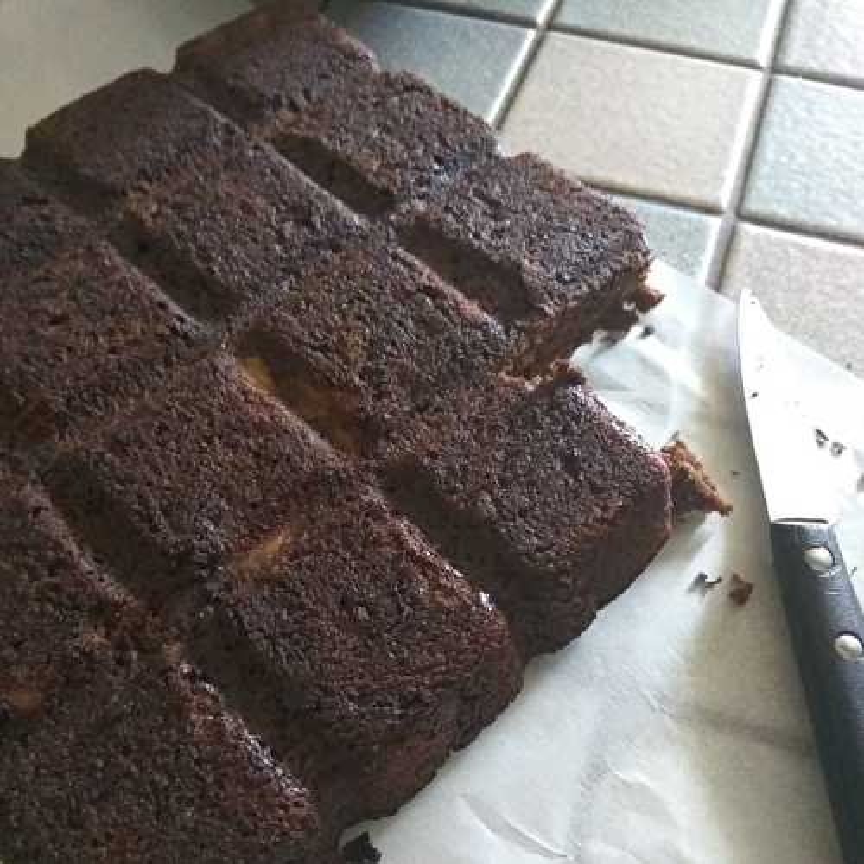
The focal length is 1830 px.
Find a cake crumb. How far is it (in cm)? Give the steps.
Position in the image: (692, 482)
Endpoints: (669, 443), (709, 512)
Span in the image = sqrt((709 - 669)^2 + (512 - 443)^2) = 80 px
Actual span: about 2.4 cm
Depth = focal length * actual span / span in the image = 1830 * 2.4 / 80 = 54.9 cm
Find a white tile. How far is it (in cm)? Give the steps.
Position in the image: (635, 118)
Endpoints: (517, 95), (743, 139)
Span in the image = sqrt((743 - 517)^2 + (139 - 95)^2) = 230 px
Actual span: about 8.3 cm
Depth = focal length * actual span / span in the image = 1830 * 8.3 / 230 = 66.0 cm
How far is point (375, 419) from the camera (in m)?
0.515
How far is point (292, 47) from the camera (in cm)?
60.3
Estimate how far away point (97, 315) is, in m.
0.532
